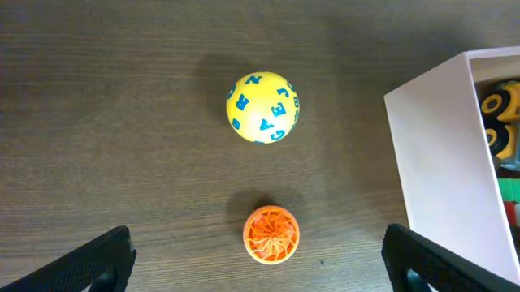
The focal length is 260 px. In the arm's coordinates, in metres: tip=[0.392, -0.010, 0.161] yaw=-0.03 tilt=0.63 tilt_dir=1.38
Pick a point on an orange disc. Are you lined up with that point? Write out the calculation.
Orange disc: pixel (271, 229)
Where the gripper would land if lowered straight down: (240, 209)
Gap right in the picture ≈ 0.028 m
Gap up in the picture ≈ -0.017 m
Picture right, in the arm's axes = (cos(yaw), sin(yaw)) = (cos(-0.03), sin(-0.03)) = (1.000, -0.030)
Picture up, in the arm's axes = (-sin(yaw), cos(yaw)) = (0.030, 1.000)
Move = gap right × picture right + gap up × picture up = 0.028 × (1.000, -0.030) + (-0.017) × (0.030, 1.000) = (0.027, -0.018) m
Target = tip + move = (0.392, -0.010) + (0.027, -0.018) = (0.419, -0.028) m
Length of the move = √(0.027² + (-0.018)²) = 0.032 m
Lined up (within 0.02 m)? 0.032 ≥ 0.02, so no
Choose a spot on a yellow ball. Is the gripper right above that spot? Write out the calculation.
Yellow ball: pixel (262, 96)
Where the gripper would land if lowered straight down: (240, 209)
Gap right in the picture ≈ 0.014 m
Gap up in the picture ≈ 0.093 m
Picture right, in the arm's axes = (cos(yaw), sin(yaw)) = (cos(-0.03), sin(-0.03)) = (1.000, -0.030)
Picture up, in the arm's axes = (-sin(yaw), cos(yaw)) = (0.030, 1.000)
Move = gap right × picture right + gap up × picture up = 0.014 × (1.000, -0.030) + 0.093 × (0.030, 1.000) = (0.017, 0.093) m
Target = tip + move = (0.392, -0.010) + (0.017, 0.093) = (0.409, 0.083) m
Length of the move = √(0.017² + 0.093²) = 0.095 m
Lined up (within 0.02 m)? 0.095 ≥ 0.02, so no
